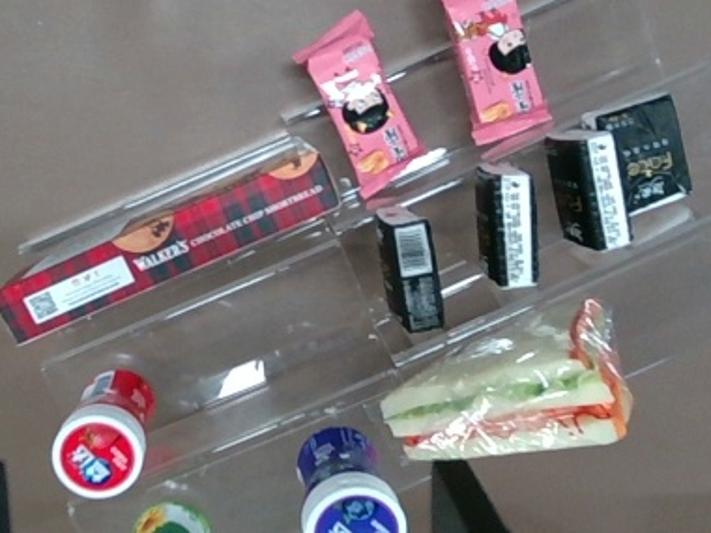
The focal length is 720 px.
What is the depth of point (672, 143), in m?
0.468
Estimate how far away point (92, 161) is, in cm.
57.8
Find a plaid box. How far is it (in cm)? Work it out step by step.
Position in the image: (287, 191)
Endpoints: (3, 314), (328, 174)
Size in the image = sqrt((328 - 3)^2 + (314 - 174)^2) = 354 px
Real size ≈ 23.5 cm
Depth = focal length * real size / size in the image = 720 * 23.5 / 354 = 47.8 cm
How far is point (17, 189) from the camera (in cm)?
57.9
